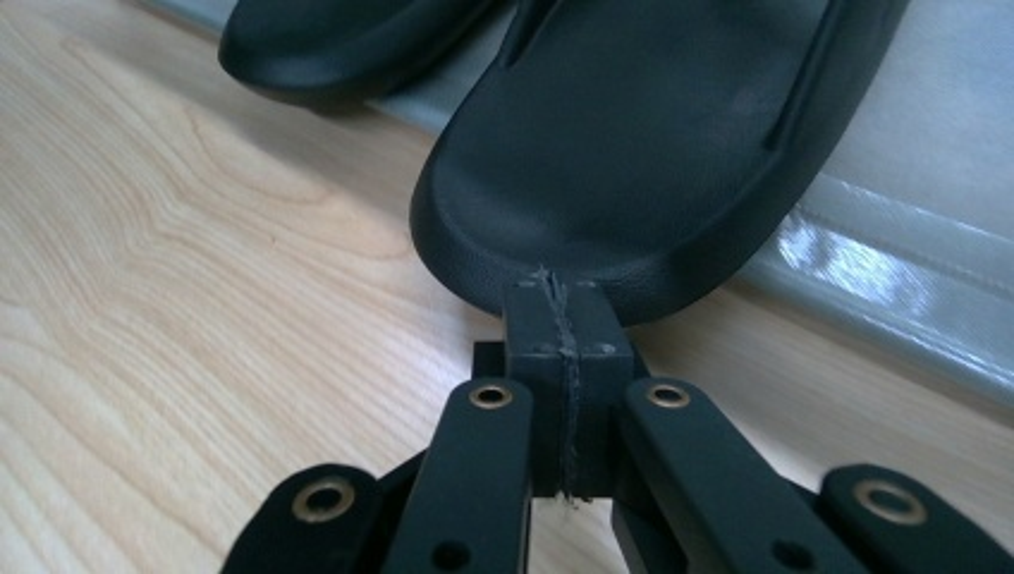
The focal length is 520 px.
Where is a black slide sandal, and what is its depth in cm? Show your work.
Position in the image: (642, 135)
Edges: (429, 162), (821, 162)
Size in pixels = 821 - 429 = 392 px
Physical size ≈ 8.8 cm
Depth = focal length · physical size / size in pixels = 520 · 8.8 / 392 = 11.7 cm
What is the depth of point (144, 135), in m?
0.222
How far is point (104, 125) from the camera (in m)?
0.230
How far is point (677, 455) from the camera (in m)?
0.060
